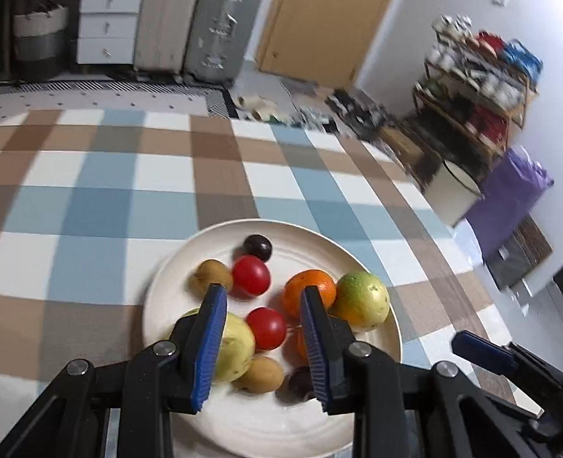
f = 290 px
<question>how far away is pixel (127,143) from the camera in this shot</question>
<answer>Judging by eye, pixel (127,143) is 0.335m from the camera.</answer>
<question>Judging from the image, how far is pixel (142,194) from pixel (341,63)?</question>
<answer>Taking depth into account, pixel (142,194) and pixel (341,63) are 2.856m apart.</answer>
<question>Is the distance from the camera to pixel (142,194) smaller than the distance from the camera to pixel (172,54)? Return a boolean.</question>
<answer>True</answer>
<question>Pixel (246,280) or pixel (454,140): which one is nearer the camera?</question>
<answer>Of pixel (246,280) and pixel (454,140), the shallower in depth is pixel (246,280).</answer>
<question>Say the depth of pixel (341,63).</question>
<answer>In this image, the depth of pixel (341,63) is roughly 2.535m.</answer>
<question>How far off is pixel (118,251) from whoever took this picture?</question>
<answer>From where the picture was taken, pixel (118,251) is about 0.232m away.</answer>
